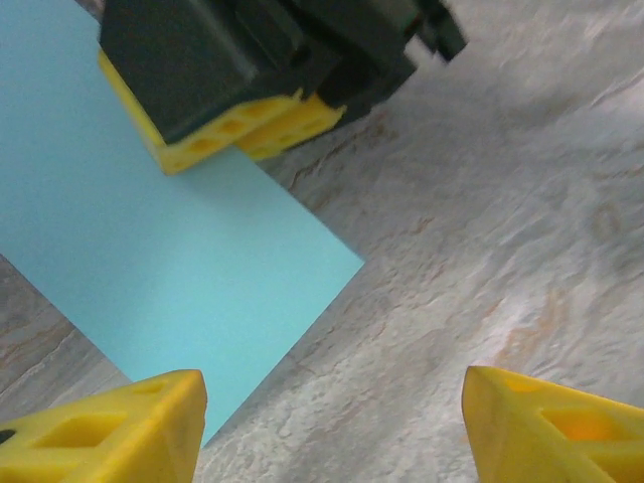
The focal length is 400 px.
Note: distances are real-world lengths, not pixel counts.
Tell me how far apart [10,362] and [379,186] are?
167mm

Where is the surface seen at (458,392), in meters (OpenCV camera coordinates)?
(0.054, 0.062, 0.163)

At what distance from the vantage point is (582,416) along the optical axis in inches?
2.75

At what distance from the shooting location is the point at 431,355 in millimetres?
165

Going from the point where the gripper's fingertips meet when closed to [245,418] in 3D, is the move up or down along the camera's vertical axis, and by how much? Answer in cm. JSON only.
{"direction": "down", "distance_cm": 3.5}

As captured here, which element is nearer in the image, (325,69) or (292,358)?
(325,69)

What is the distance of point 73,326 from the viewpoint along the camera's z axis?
158 millimetres

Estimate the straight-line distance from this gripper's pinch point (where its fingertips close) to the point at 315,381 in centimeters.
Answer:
7.1

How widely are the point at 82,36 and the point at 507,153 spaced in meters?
0.192

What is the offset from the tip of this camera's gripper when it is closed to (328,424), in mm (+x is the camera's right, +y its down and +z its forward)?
(-1, 38, 64)

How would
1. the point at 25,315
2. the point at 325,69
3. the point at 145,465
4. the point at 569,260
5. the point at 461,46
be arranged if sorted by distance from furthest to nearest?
the point at 569,260
the point at 25,315
the point at 461,46
the point at 325,69
the point at 145,465

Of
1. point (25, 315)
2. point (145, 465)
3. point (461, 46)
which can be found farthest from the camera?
point (25, 315)

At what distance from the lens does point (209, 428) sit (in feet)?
0.482

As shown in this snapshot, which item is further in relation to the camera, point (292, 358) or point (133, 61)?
point (292, 358)

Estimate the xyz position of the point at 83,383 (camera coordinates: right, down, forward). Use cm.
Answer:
(-9.6, 5.6, 15.4)

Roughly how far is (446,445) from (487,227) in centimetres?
9.4

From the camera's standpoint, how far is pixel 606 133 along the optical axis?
193 mm

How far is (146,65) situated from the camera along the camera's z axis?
0.100m

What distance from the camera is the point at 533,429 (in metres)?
0.063

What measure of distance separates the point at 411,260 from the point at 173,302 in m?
0.099

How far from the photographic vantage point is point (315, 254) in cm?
13.2

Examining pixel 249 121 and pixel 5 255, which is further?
pixel 5 255

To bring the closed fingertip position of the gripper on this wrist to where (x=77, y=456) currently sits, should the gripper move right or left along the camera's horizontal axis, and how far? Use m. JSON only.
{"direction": "left", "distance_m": 0.038}

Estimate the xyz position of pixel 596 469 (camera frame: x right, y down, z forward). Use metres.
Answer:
(0.036, 0.031, 0.053)

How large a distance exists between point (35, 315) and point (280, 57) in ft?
0.480

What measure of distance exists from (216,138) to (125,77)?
0.028 m

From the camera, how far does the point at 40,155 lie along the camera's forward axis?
0.157 metres
